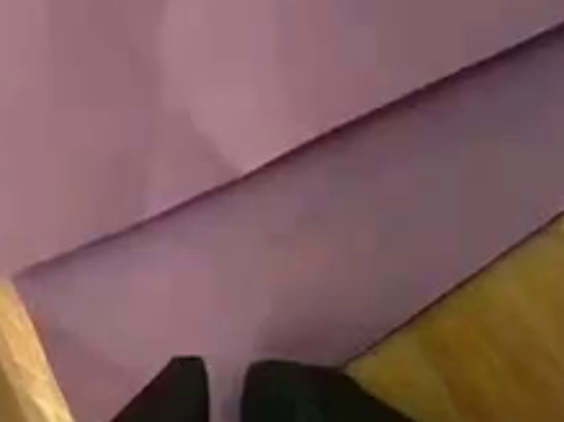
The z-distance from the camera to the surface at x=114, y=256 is 12cm.
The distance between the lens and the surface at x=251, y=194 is 11cm.
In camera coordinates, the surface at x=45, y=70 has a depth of 12cm.
